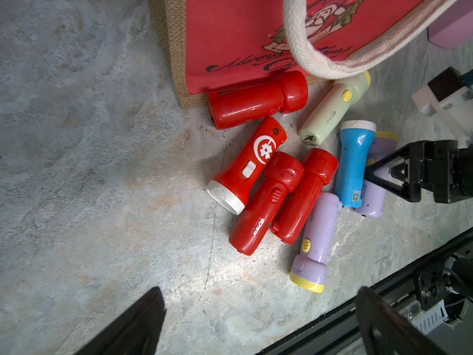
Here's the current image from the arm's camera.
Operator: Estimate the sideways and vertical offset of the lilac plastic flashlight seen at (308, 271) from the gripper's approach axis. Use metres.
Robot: right 0.063 metres and down 0.119 metres
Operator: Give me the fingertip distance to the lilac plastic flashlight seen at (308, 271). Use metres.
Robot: ~0.174 metres
